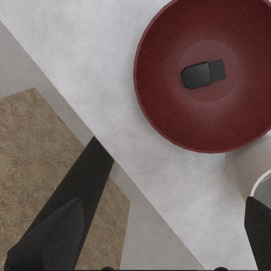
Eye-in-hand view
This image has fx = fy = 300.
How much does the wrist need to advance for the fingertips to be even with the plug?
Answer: About 20.8 cm
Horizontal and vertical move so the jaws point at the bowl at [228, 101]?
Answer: Right by 7.7 cm, up by 0.6 cm
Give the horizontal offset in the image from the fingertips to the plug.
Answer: Right by 4.5 cm
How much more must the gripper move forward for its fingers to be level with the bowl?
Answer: About 22.0 cm
